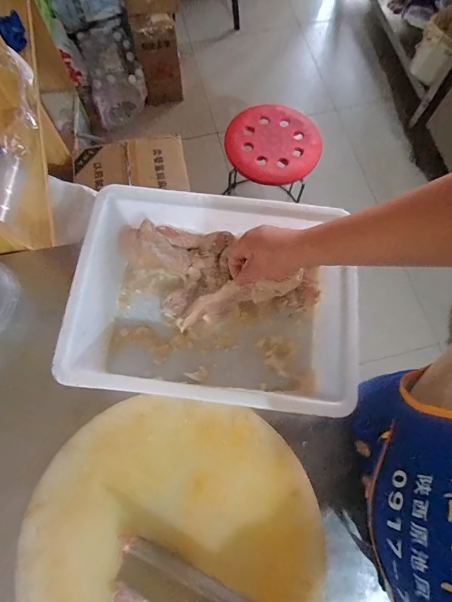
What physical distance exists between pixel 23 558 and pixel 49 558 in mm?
34

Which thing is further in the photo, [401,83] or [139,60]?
[401,83]

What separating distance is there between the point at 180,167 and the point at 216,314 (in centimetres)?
65.2

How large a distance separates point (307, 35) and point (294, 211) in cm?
175.2

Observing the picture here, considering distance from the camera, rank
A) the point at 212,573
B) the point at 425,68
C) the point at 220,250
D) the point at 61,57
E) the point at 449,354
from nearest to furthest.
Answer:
the point at 449,354 → the point at 212,573 → the point at 220,250 → the point at 61,57 → the point at 425,68

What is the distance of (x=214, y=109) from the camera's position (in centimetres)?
171.4

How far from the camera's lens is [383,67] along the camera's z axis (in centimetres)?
171.6

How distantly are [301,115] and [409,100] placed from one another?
855mm

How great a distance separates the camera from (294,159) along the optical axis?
112.7 centimetres

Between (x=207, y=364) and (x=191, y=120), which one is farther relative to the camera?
(x=191, y=120)

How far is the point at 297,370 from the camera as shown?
23.54 inches

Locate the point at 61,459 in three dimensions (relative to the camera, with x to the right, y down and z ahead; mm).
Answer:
(-238, 229, 513)

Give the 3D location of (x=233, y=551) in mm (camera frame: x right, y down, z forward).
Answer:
(10, 337, 476)

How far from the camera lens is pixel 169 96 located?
160.6cm

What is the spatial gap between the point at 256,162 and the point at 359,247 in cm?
80.3

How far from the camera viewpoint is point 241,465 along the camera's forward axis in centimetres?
51.7

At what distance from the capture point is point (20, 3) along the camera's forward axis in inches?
42.88

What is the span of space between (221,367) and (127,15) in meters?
1.598

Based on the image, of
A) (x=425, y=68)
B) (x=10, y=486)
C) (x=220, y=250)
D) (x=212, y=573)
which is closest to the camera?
(x=212, y=573)

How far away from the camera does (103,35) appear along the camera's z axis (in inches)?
59.70

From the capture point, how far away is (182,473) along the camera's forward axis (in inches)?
20.31

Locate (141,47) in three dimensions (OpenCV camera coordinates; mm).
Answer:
(-337, -1013, 1416)

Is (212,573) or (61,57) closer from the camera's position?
(212,573)
